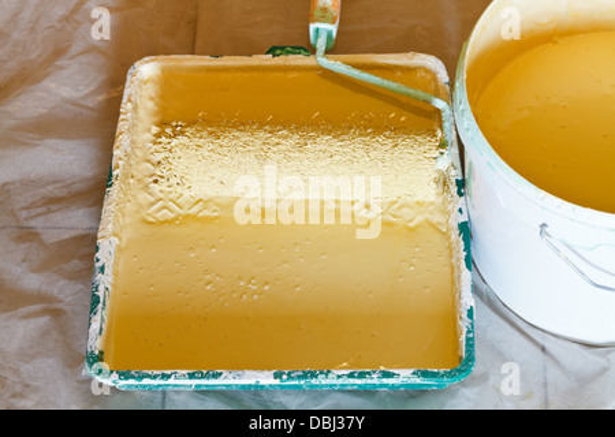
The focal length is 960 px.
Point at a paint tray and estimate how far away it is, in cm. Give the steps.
Location: (166, 212)
Edges: (108, 384), (409, 53)
Span in pixels = √((409 - 108)² + (384 - 53)²) = 447 px
True span ≈ 39.1 cm
Distance = focal length × true span / span in pixels = 960 × 39.1 / 447 = 84.0 cm
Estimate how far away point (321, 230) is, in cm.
80.7
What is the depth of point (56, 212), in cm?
89.1
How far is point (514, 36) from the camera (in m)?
0.76
